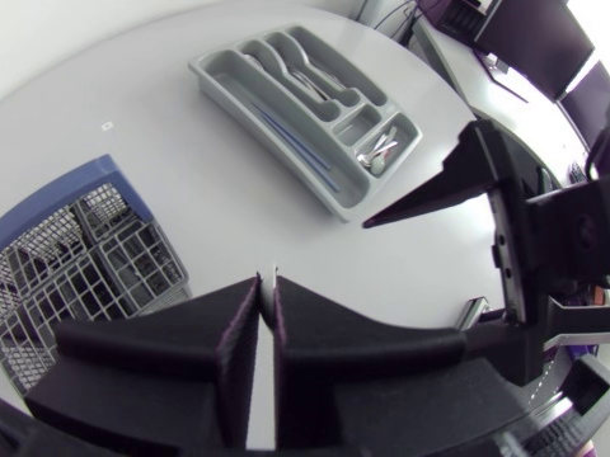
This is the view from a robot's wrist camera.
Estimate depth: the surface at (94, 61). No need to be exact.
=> 0.39 m
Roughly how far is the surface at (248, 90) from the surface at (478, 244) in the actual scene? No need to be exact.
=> 0.53 m
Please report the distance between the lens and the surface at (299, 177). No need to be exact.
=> 0.42 m
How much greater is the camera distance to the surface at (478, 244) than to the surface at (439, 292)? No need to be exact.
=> 0.07 m
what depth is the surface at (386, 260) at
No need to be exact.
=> 0.42 m
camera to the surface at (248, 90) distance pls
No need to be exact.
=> 0.46 m
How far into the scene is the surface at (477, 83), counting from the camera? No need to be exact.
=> 0.82 m
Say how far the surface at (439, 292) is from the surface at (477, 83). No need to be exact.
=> 0.84 m
